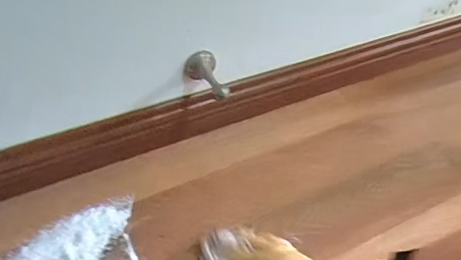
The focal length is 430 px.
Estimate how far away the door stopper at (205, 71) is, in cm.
60.9
